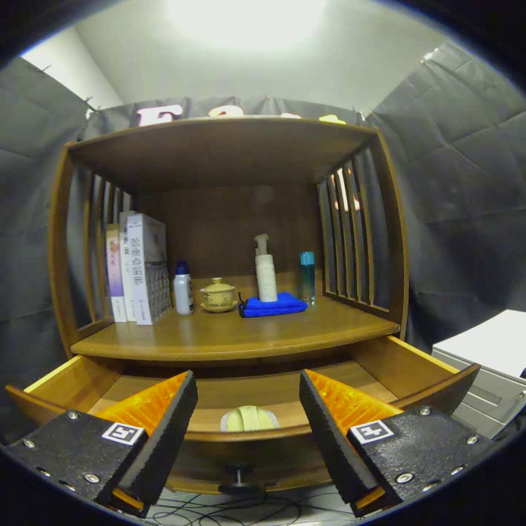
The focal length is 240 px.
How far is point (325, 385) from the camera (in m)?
0.114
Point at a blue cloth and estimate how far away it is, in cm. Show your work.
Pixel: (286, 305)
Edge pixels: (243, 308), (302, 300)
Size in pixels = √((302 − 243)² + (308 − 300)²) = 60 px
True size ≈ 12.5 cm
Depth = focal length × true size / size in pixels = 240 × 12.5 / 60 = 50.0 cm
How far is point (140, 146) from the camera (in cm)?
33.2
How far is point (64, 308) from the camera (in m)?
0.282
